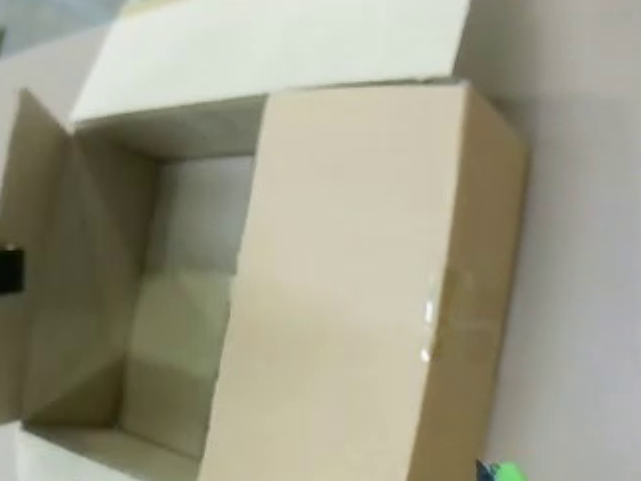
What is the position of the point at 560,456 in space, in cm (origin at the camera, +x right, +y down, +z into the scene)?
(14.2, 12.1, 39.4)

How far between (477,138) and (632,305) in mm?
132

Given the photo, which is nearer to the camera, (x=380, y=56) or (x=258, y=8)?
(x=380, y=56)

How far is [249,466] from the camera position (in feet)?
1.264

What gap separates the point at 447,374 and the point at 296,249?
0.348 ft

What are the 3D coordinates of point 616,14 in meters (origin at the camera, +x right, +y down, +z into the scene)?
(0.193, -0.150, 0.431)

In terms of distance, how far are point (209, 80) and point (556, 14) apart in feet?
0.781

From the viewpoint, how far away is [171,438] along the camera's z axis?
571mm

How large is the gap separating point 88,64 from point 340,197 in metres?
0.506

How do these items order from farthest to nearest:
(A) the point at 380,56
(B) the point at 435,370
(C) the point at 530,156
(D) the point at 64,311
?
(D) the point at 64,311 → (C) the point at 530,156 → (A) the point at 380,56 → (B) the point at 435,370

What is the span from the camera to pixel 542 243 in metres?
0.432

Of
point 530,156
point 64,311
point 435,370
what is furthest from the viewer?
point 64,311

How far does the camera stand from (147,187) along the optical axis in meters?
0.638

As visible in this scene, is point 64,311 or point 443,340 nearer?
point 443,340

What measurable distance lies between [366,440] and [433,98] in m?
0.179

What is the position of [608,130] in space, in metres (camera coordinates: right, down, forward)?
(0.177, -0.071, 0.421)

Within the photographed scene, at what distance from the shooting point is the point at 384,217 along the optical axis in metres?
0.373

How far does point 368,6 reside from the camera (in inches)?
16.59

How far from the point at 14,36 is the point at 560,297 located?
2.889 m

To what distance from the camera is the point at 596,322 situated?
1.315 ft

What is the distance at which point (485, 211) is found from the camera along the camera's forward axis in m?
0.391

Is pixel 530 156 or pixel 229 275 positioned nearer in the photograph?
pixel 530 156

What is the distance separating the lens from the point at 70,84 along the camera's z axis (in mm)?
789
